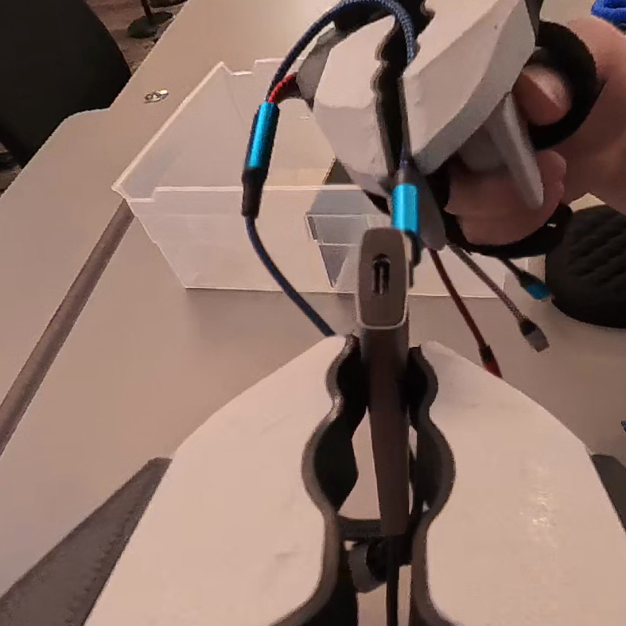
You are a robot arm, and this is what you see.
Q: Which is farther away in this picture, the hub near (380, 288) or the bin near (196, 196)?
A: bin
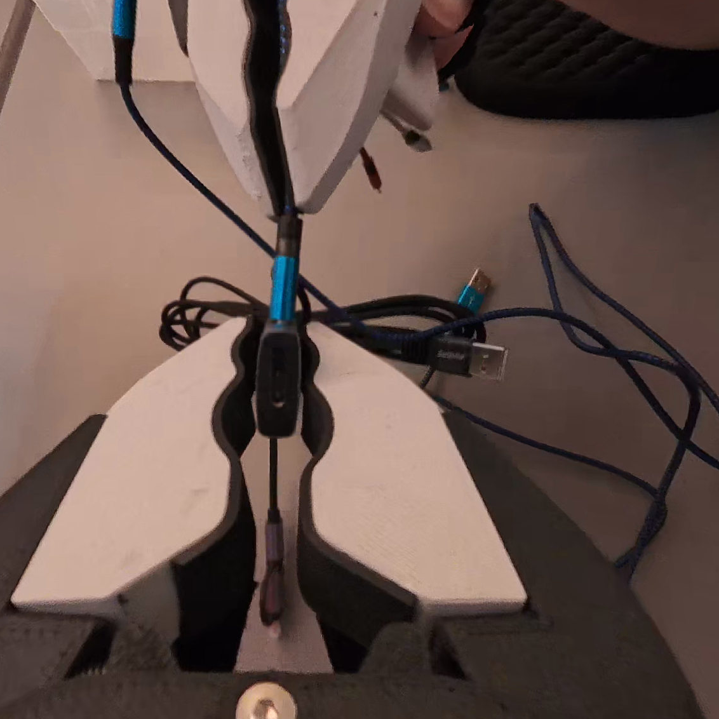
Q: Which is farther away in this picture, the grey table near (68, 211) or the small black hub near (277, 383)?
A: grey table
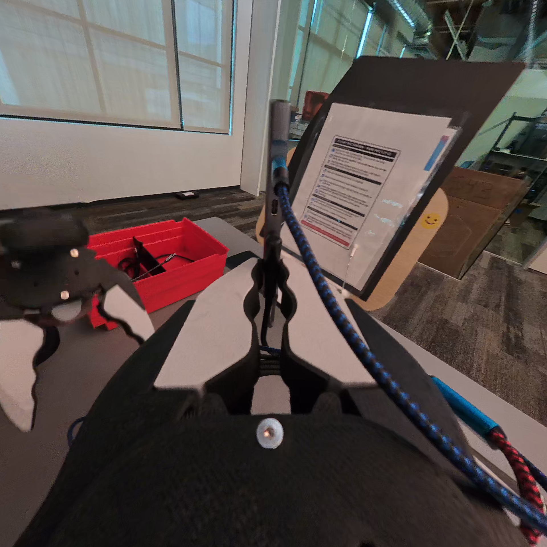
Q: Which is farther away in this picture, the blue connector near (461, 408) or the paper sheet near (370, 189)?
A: paper sheet
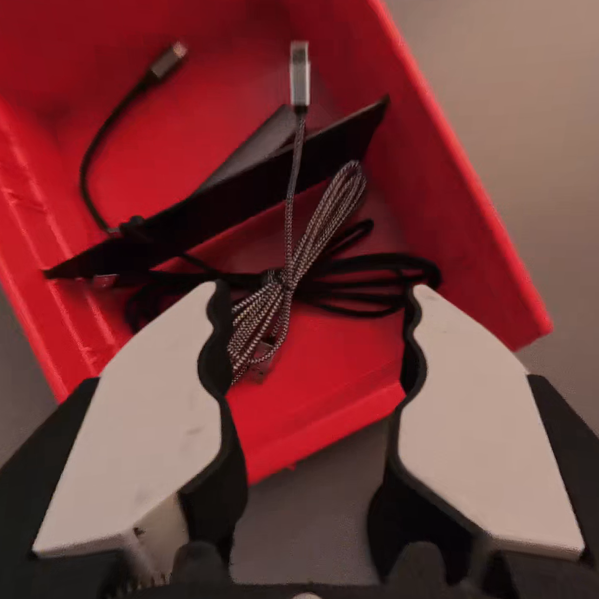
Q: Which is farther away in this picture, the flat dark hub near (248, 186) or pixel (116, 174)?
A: pixel (116, 174)
